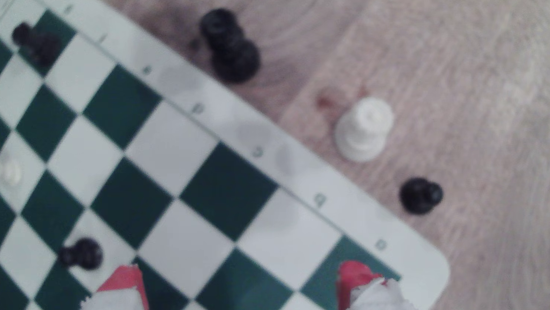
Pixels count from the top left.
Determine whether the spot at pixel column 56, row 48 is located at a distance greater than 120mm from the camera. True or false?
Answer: True.
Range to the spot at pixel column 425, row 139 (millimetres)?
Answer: The spot at pixel column 425, row 139 appears at a camera distance of 226mm.
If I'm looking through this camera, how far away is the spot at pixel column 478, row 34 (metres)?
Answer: From the viewpoint of this photo, the spot at pixel column 478, row 34 is 0.231m away.
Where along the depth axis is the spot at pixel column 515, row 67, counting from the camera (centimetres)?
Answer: From the lens, the spot at pixel column 515, row 67 is about 22.8cm away.
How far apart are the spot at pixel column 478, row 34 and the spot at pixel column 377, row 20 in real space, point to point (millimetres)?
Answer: Taking depth into account, the spot at pixel column 478, row 34 and the spot at pixel column 377, row 20 are 61mm apart.
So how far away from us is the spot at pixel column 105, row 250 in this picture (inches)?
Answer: The estimated depth of the spot at pixel column 105, row 250 from the camera is 9.0in.
